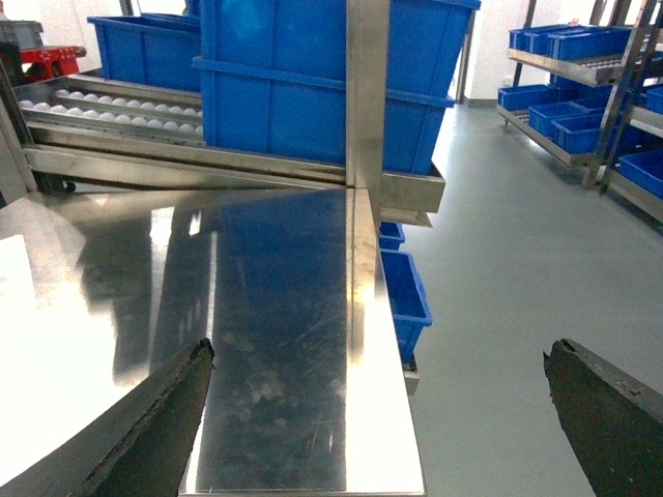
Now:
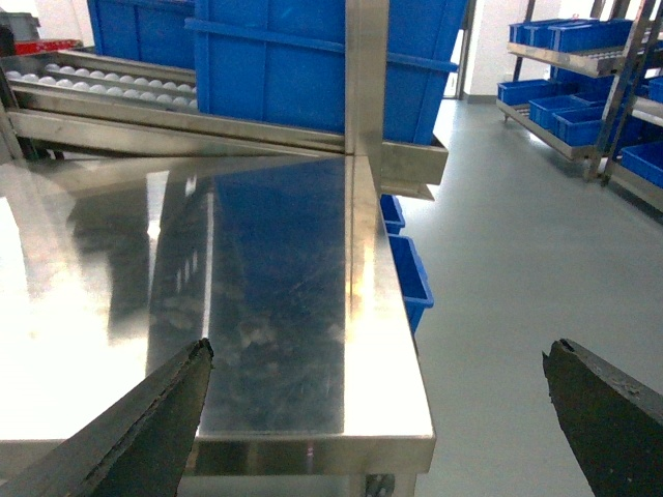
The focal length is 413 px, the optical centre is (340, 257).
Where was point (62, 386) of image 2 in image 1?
hidden
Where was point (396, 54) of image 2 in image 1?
[394, 91]
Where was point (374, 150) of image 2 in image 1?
[374, 182]
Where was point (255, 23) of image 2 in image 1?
[259, 61]
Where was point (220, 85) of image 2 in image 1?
[225, 119]
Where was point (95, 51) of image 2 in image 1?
[103, 73]
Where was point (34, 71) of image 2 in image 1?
[45, 98]
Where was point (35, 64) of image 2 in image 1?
[46, 91]
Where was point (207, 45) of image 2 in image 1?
[213, 82]
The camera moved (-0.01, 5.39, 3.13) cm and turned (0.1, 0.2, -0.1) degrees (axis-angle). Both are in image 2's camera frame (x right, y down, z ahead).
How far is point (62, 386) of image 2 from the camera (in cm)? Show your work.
In image 1: hidden, so can't triangulate
Estimated depth ≈ 27.5 cm
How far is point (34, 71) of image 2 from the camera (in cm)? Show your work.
In image 1: (45, 98)
Lens distortion: small
Corrected for the turn = (45, 98) rotated by (-0.1, -0.2, 0.1) degrees = (43, 98)
Disparity in y = 98 - 71 = 27 px
Pixels from centre = 98 - 257 = -159 px
Depth = (focal length * move down - pixels from centre * move ahead) / disparity = (413 * 5.39 - (-159) * 3.13) / 27 = (2226.07 - (-497.67)) / 27 = 2723.74 / 27 = 100.9 cm
